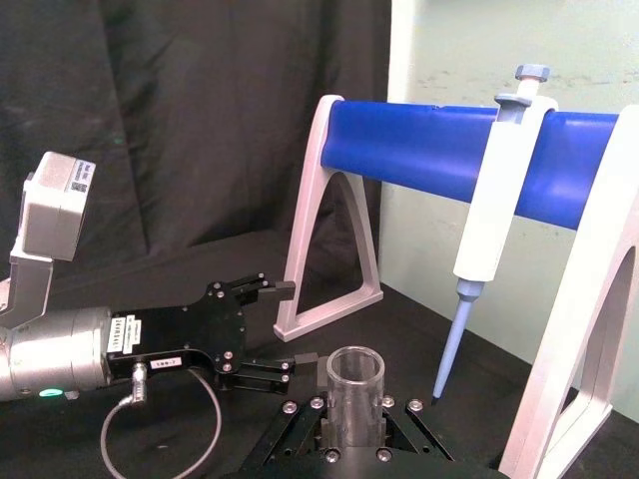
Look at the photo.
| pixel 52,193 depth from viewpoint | 18.5 cm |
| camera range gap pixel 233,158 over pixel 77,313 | 45.1 cm |
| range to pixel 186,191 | 70.8 cm |
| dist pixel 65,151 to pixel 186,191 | 19.3 cm |
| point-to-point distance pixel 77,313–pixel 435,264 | 79.9 cm |
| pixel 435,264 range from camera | 93.7 cm |
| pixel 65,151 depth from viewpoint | 58.9 cm |
